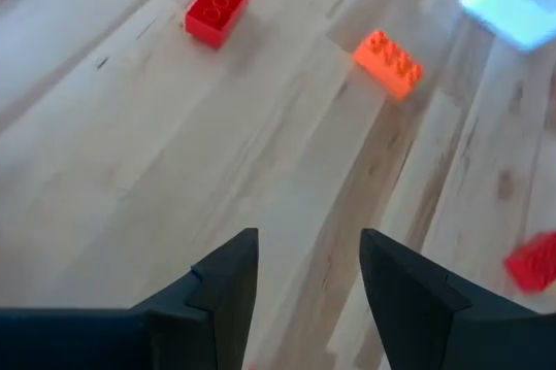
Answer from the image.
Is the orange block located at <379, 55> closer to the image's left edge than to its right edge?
No

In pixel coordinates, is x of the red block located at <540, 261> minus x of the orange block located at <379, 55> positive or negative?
Positive

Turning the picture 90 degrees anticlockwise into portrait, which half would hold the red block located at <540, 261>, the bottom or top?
Top

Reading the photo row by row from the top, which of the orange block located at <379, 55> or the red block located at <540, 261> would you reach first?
The orange block

